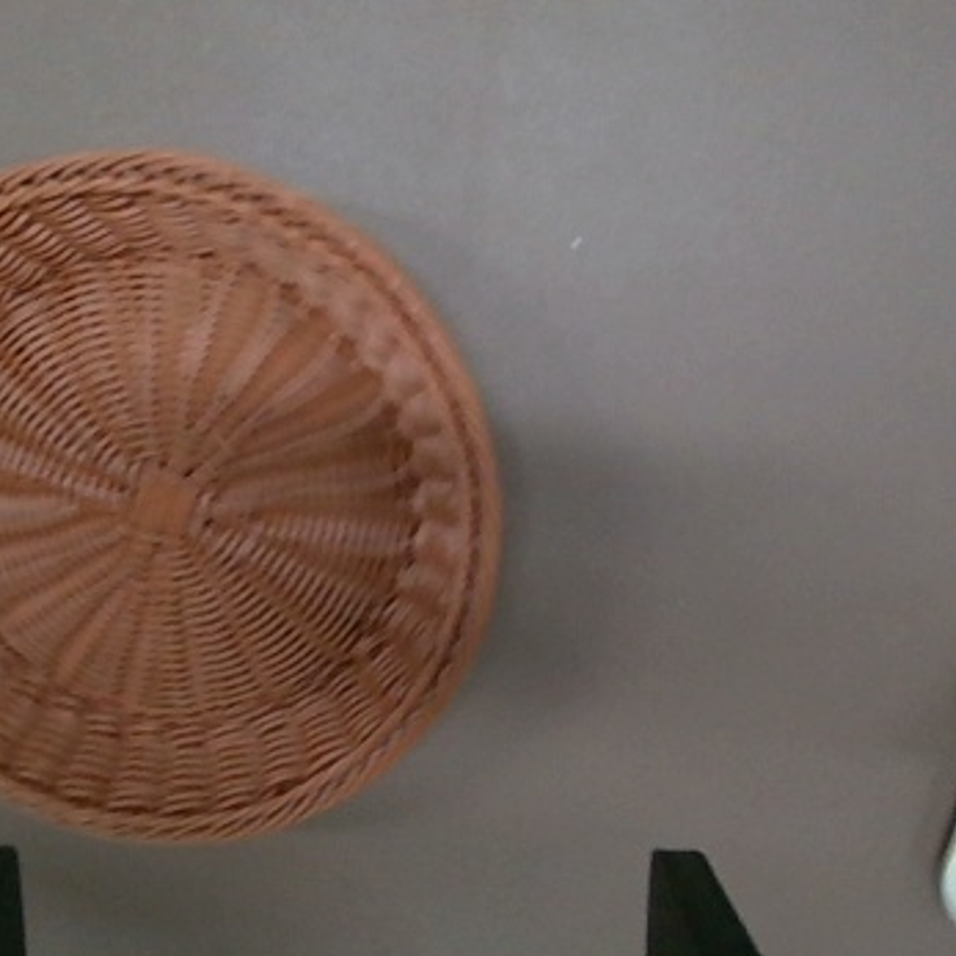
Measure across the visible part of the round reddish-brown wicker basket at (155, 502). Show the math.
Physical size ≈ 28.8 cm
Edges: (152, 155), (152, 836)
Apparent size = 836 − 155 = 681 px
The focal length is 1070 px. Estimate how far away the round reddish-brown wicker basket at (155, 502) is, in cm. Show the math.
Distance from the camera = focal length × physical size / apparent size = 1070 × 28.8 / 681 = 45.3 cm
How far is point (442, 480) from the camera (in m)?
0.46
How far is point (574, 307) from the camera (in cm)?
46.6
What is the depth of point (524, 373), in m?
0.47
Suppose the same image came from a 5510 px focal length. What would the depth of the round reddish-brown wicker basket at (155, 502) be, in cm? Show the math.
Distance from the camera = focal length × physical size / apparent size = 5510 × 28.8 / 681 = 233.0 cm
